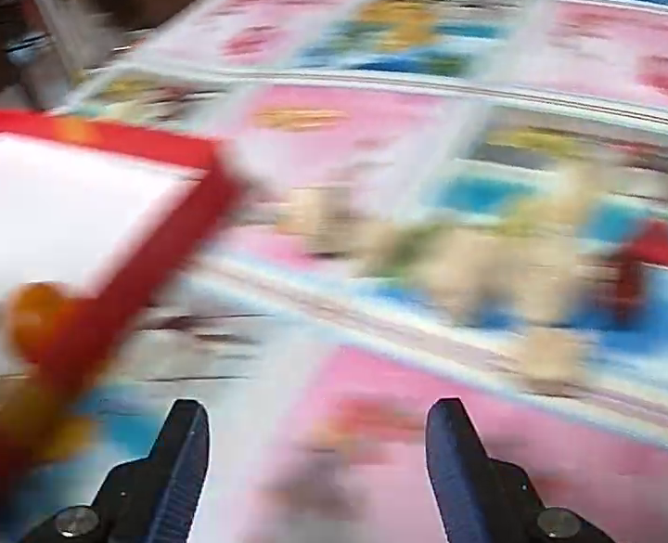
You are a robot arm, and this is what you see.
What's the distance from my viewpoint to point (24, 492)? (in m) 0.170 metres.
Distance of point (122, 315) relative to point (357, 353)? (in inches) 3.6 inches.
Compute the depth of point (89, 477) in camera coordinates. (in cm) 17.0 centimetres.
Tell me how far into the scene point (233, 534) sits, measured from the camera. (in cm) 14.8 centimetres.
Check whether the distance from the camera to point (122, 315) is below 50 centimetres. Yes.
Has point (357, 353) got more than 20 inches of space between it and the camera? No.
